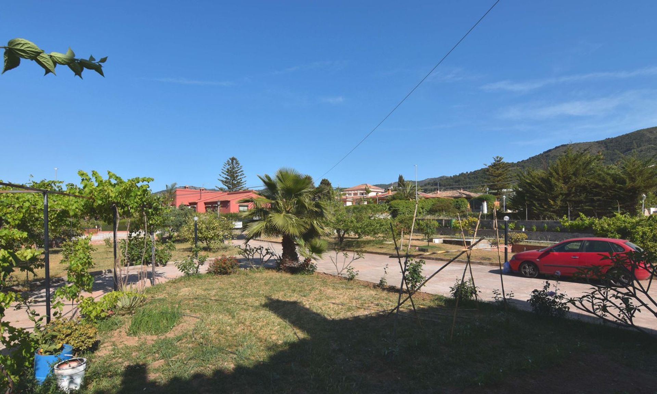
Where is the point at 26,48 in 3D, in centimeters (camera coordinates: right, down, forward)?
(-97, -48, 111)

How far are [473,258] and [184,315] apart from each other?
42.2ft

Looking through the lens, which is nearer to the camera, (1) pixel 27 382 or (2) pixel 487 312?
(1) pixel 27 382

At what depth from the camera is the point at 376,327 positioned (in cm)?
627

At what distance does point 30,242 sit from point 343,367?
5.09m

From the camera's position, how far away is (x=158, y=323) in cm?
632

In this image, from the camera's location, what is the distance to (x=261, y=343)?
559 cm

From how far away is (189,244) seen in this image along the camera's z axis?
75.1 feet

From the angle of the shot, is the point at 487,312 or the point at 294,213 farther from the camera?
the point at 294,213

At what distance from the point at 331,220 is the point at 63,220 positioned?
7.66 metres

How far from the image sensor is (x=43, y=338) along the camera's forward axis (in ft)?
14.6

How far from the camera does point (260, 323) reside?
260 inches

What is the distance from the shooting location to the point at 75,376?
4051 mm

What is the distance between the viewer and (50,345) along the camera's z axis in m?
4.47

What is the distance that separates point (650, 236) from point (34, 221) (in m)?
18.9

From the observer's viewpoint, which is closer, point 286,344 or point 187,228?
point 286,344

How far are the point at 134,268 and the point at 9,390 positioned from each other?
11572 mm

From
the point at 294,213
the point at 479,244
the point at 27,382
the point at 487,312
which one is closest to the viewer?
the point at 27,382

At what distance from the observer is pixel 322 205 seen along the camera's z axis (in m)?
12.1

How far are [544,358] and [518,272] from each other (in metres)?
7.85

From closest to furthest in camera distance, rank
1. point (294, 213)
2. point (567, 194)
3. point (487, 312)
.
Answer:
1. point (487, 312)
2. point (294, 213)
3. point (567, 194)

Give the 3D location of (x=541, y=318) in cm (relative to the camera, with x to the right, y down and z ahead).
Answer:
(402, 229, 653)

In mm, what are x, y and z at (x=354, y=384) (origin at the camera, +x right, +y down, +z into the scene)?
(308, 2214, 4074)
